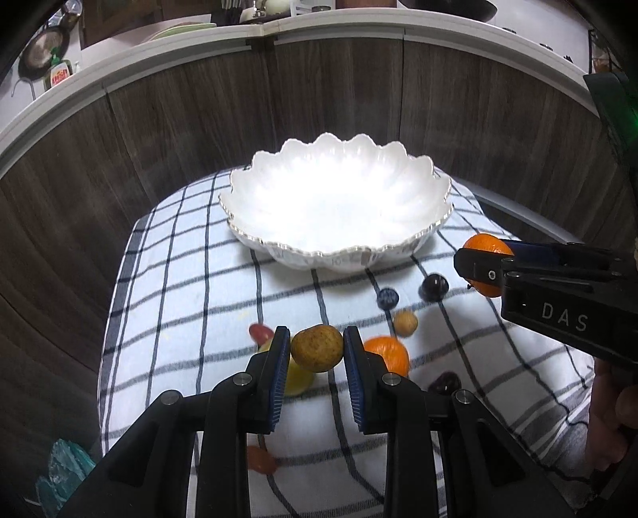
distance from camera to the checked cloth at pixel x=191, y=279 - 0.271 meters
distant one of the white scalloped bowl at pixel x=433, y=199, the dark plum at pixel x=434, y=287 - the white scalloped bowl
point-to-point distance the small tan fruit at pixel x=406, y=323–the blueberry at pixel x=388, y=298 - 0.034 meters
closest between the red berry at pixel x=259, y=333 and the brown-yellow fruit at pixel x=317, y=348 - the brown-yellow fruit
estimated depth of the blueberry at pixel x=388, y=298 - 0.226 meters
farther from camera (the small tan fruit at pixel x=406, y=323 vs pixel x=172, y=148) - pixel x=172, y=148
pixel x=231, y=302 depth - 0.248 meters
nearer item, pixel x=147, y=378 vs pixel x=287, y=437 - pixel x=287, y=437
